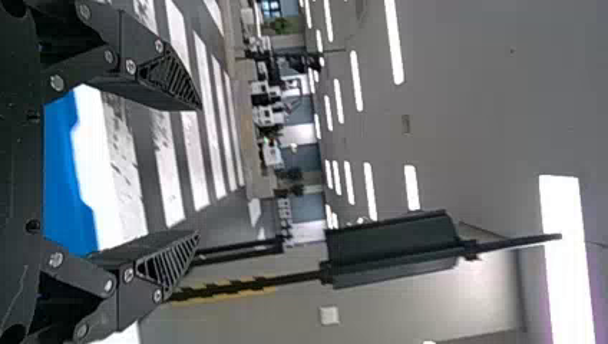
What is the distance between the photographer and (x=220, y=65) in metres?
5.281

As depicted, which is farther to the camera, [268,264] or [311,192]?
[311,192]

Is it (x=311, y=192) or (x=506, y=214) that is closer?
(x=506, y=214)

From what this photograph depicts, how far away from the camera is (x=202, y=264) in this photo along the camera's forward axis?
2270 mm

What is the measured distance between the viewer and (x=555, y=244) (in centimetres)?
198.8

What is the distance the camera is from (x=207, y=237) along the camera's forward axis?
10.577ft

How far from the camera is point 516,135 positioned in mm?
2207

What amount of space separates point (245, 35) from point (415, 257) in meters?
7.988

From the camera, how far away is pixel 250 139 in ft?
22.146

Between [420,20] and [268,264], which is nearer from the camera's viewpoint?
[268,264]

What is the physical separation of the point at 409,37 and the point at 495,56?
156.1cm

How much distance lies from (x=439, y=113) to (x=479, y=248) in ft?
6.658

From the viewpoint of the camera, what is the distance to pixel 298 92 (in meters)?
10.697

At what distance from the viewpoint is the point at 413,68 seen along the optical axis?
370.5 centimetres

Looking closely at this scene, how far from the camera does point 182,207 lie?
265.9 centimetres

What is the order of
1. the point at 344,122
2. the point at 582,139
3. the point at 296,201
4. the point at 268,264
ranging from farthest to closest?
the point at 296,201 → the point at 344,122 → the point at 268,264 → the point at 582,139

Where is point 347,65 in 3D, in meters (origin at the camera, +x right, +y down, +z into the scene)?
(0.955, -2.340, 6.883)

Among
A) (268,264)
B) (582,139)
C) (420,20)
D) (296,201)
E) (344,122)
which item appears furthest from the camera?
(296,201)

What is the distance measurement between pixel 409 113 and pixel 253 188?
3.769 meters

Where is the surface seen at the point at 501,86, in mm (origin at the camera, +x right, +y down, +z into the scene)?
(1461, -624, 2291)

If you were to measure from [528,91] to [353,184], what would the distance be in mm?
5942

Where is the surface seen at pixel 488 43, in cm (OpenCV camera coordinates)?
(141.1, -97.6, 236.6)

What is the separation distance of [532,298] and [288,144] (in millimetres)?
9214
